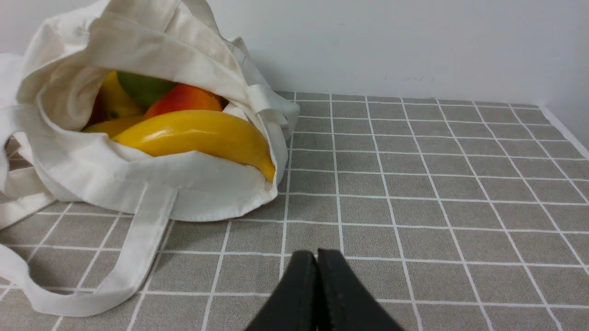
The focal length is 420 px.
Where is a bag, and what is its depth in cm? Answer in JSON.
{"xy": [141, 37], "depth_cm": 36.7}
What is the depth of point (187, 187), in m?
0.341
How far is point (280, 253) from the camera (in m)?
0.347
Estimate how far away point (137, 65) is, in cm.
37.4
